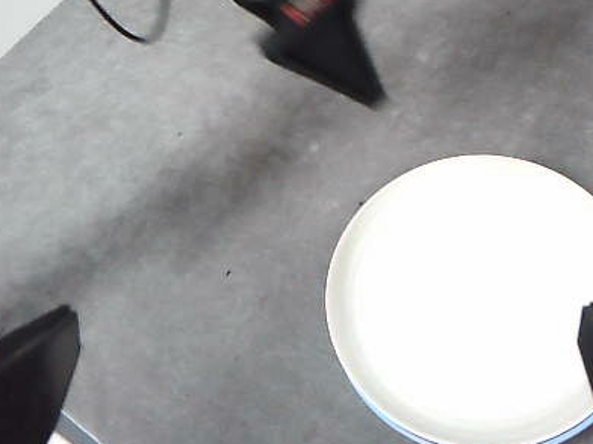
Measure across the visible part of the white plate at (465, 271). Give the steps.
True span: about 20.8 cm
Edges: (413, 436), (547, 169)
Span in the image = sqrt((547 - 413)^2 + (436 - 169)^2) = 299 px
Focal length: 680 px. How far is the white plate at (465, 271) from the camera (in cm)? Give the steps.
Depth = focal length * true span / span in the image = 680 * 20.8 / 299 = 47.3 cm
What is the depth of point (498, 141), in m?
0.549
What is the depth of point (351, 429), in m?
0.449
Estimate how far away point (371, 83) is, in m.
0.400
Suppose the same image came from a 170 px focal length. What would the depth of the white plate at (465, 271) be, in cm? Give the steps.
Depth = focal length * true span / span in the image = 170 * 20.8 / 299 = 11.8 cm
